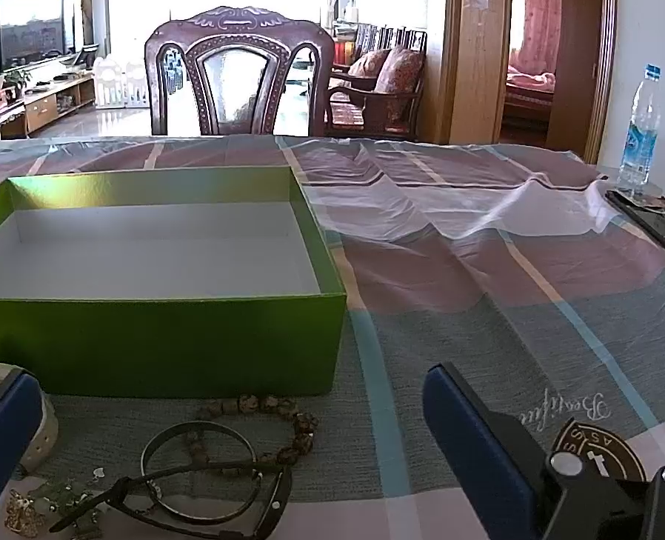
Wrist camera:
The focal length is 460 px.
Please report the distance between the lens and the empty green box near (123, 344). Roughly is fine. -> 22 cm.
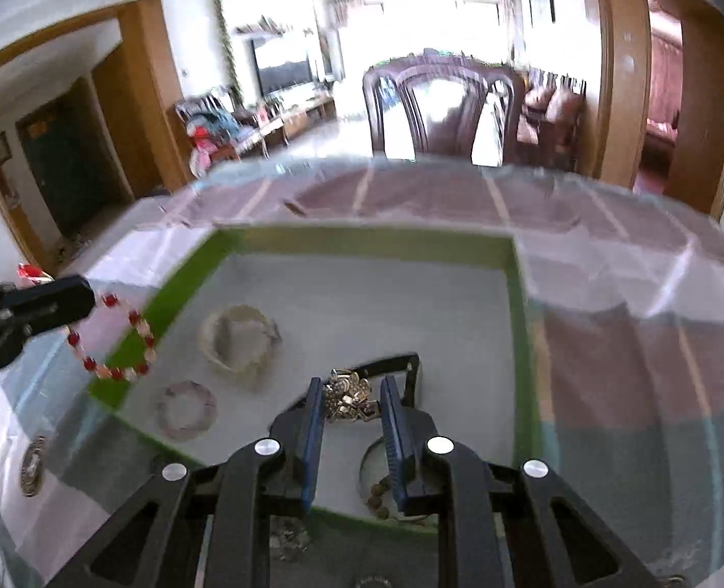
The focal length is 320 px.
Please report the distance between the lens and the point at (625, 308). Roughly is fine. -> 22 cm.
